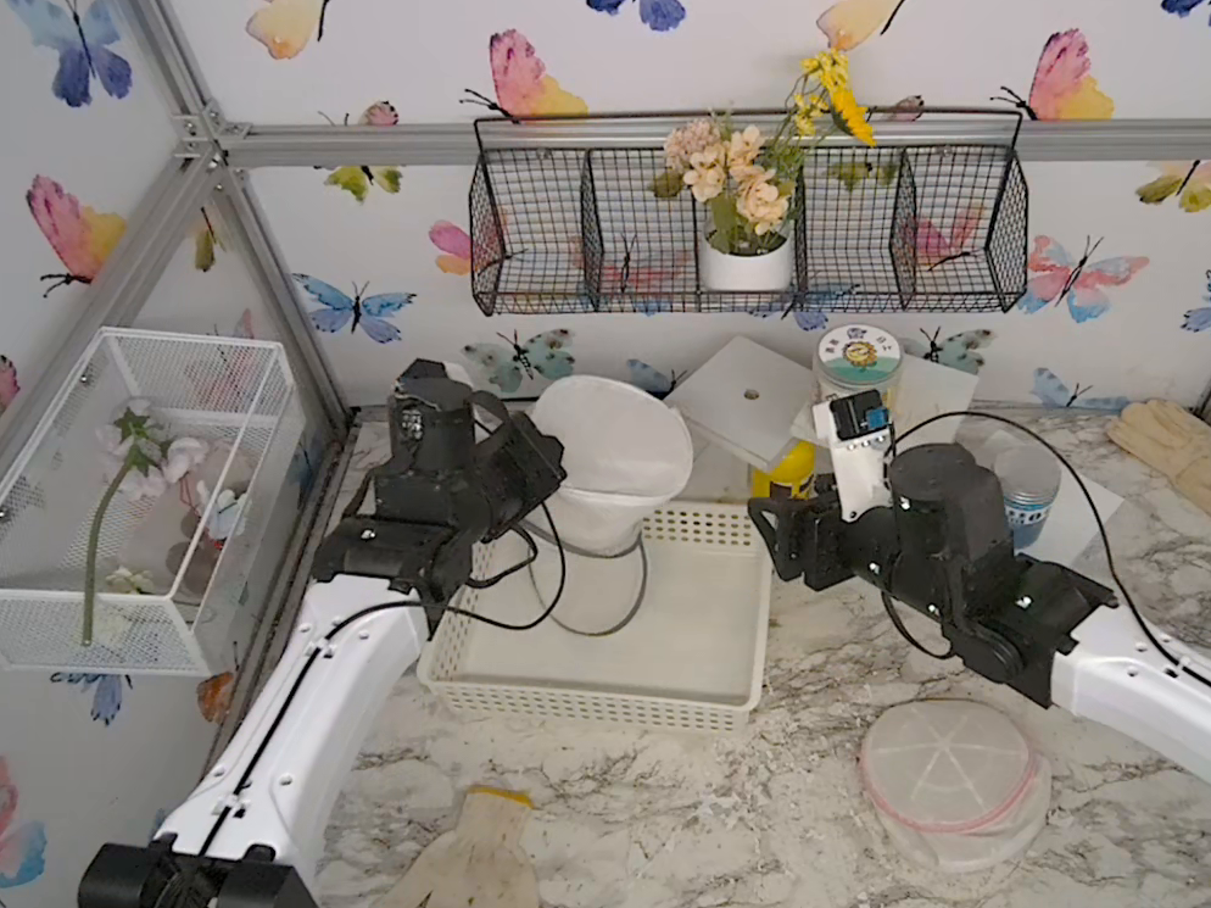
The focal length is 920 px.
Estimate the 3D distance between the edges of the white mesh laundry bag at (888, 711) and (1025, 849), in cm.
17.8
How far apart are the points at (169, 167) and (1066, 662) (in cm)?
94.3
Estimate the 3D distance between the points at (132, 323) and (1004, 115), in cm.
85.3
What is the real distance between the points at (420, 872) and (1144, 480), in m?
0.949
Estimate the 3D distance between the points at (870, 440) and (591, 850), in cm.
49.2
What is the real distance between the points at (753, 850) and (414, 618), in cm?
46.5
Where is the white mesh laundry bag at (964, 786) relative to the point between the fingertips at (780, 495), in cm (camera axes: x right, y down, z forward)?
17.3, 26.8, 6.6
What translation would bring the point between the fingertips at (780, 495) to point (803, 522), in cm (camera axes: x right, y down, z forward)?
1.3, 2.1, -8.9
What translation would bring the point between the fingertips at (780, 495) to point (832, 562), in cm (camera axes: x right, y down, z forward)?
3.5, 5.2, -8.2
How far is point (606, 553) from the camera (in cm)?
85.7
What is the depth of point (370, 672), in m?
0.518
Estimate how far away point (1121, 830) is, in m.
0.886
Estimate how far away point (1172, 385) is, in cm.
123.8
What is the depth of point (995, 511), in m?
0.582
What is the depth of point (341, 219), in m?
1.045
